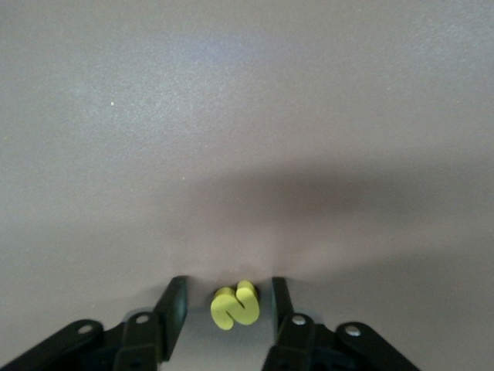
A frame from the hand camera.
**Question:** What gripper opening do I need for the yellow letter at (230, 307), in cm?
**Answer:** Approx. 1.7 cm

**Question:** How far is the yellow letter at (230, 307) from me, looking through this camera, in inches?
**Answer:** Approx. 5.8 in

